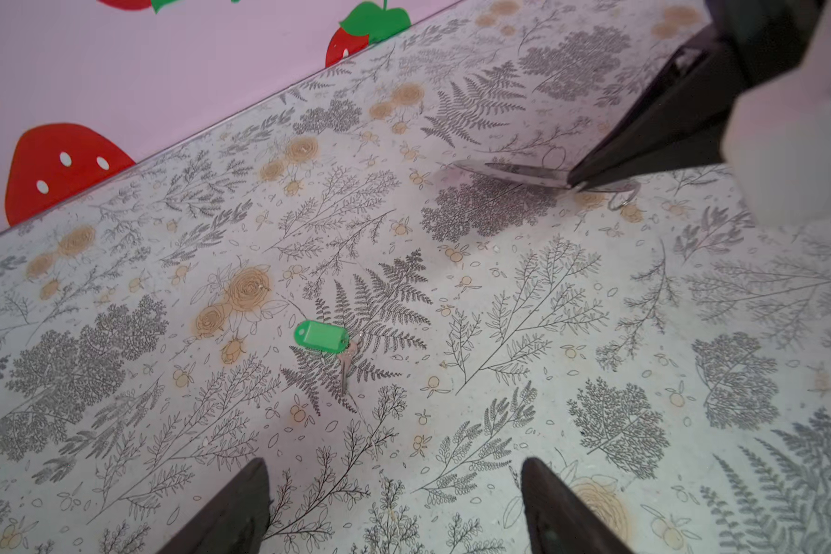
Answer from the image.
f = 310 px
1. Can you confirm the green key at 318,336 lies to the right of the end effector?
No
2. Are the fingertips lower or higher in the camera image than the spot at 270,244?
In the camera image, the fingertips appear lower than the spot at 270,244.
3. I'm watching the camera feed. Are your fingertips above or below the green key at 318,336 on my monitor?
The fingertips appear below the green key at 318,336 in the photo.
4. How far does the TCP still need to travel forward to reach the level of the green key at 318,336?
Estimated 0.162 m.
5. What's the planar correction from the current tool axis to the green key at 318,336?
It's 0.064 m to the left and 0.060 m down.
